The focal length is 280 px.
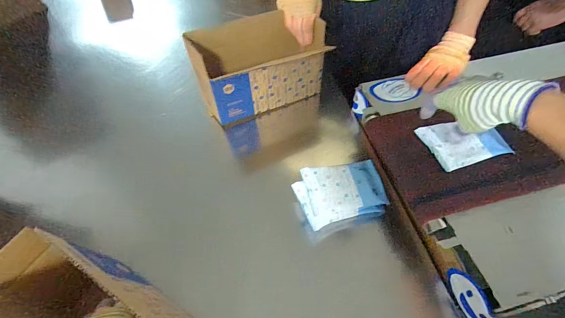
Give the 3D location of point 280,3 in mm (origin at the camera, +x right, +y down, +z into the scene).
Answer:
(-4, -308, 563)

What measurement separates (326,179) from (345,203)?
1.97 inches

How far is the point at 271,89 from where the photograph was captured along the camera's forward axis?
593mm

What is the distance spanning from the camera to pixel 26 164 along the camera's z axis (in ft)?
3.992

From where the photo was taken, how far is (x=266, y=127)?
0.687 metres

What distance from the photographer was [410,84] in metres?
0.552

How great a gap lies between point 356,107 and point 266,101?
0.643 feet

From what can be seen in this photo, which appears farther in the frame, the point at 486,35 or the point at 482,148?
the point at 486,35

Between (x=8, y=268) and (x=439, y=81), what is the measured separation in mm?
702

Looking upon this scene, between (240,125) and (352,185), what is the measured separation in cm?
31.3

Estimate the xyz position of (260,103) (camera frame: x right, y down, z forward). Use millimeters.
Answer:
(-47, -118, 607)

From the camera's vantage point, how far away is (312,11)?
0.546 meters

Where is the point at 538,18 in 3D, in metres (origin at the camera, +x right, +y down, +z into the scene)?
(0.680, -0.372, 0.746)

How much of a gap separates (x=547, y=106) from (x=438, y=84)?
270 mm

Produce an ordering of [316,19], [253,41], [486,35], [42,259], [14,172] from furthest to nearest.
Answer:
1. [14,172]
2. [486,35]
3. [253,41]
4. [316,19]
5. [42,259]

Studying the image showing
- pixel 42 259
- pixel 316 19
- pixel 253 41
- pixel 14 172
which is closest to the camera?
pixel 42 259

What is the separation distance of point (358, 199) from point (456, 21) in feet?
1.427

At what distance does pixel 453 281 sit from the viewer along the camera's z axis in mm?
416

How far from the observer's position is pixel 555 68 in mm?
712

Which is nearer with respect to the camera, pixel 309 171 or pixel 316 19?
pixel 309 171

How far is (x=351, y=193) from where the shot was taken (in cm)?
46.2

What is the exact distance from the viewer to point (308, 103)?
674mm
